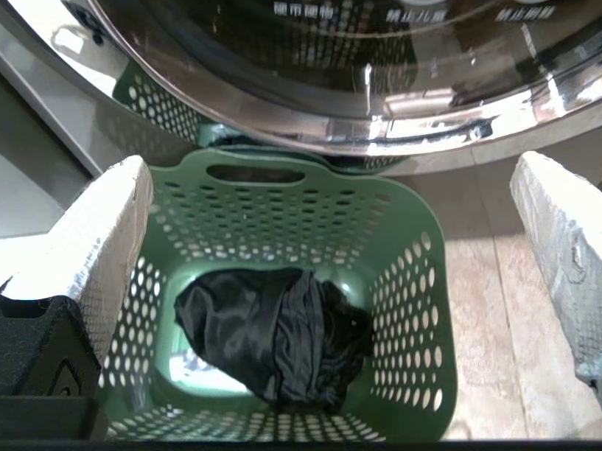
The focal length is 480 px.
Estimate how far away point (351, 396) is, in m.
0.660
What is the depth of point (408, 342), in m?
0.543
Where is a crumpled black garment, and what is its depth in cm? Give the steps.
Location: (273, 333)
Endpoints: (201, 275), (352, 379)
Size in pixels = sqrt((352 - 201)^2 + (379 - 275)^2) = 183 px
Real size ≈ 25.4 cm
Distance from the camera = focal length * real size / size in pixels = 480 * 25.4 / 183 = 66.6 cm
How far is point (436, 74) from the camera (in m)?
0.373
